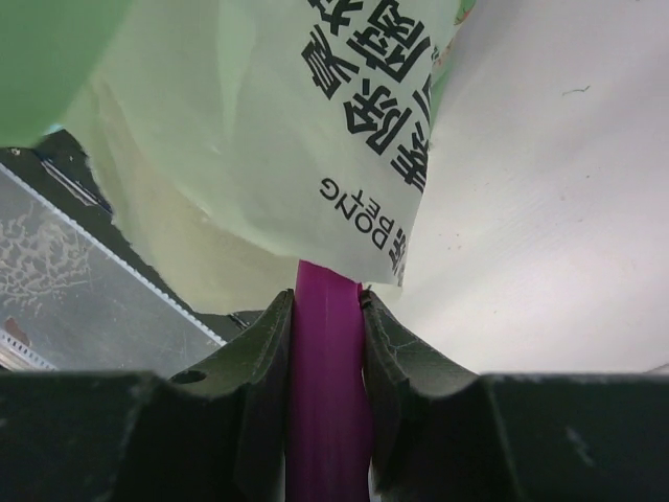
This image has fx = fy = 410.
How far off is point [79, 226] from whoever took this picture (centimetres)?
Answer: Close to 49.7 cm.
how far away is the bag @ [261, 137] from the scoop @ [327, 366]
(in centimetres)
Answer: I get 6.9 cm.
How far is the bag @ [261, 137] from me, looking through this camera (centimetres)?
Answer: It's 12.1 cm away.
